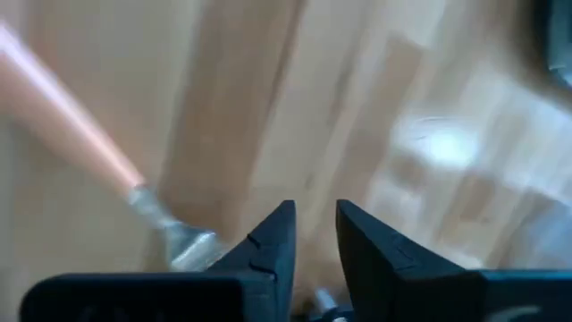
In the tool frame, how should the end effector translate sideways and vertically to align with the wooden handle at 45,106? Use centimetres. It's 10.2 centimetres left and 3.7 centimetres up.
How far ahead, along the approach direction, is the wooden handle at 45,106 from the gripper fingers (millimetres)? 11 millimetres from the fingertips.
